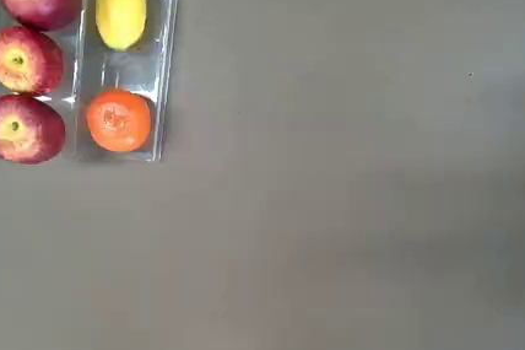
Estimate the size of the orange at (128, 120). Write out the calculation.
Physical size: about 7.4 cm
Edge pixels: (87, 120), (151, 120)
Size in the image = 151 - 87 = 64 px
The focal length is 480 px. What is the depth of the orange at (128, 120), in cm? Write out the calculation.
Depth = focal length * physical size / size in the image = 480 * 7.4 / 64 = 55.5 cm
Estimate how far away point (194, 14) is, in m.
0.605
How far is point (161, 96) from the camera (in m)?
0.621
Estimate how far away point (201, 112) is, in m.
0.627
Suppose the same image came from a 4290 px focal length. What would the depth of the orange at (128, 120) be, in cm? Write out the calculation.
Depth = focal length * physical size / size in the image = 4290 * 7.4 / 64 = 496.0 cm
